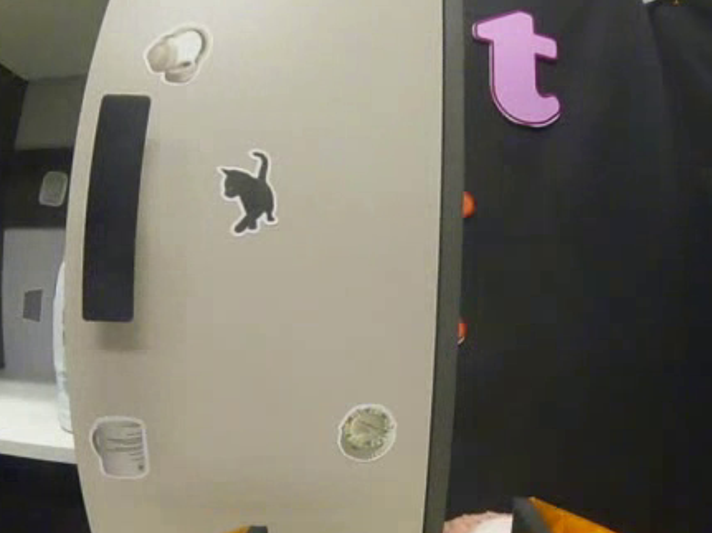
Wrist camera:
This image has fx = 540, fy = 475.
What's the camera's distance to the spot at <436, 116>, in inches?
15.3 in
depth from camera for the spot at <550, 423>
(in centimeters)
93.3 cm
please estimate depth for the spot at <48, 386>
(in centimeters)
54.1 cm
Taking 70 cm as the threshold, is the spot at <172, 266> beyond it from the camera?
No
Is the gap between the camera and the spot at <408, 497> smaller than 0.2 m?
No
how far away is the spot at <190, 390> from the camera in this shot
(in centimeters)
33.9 cm
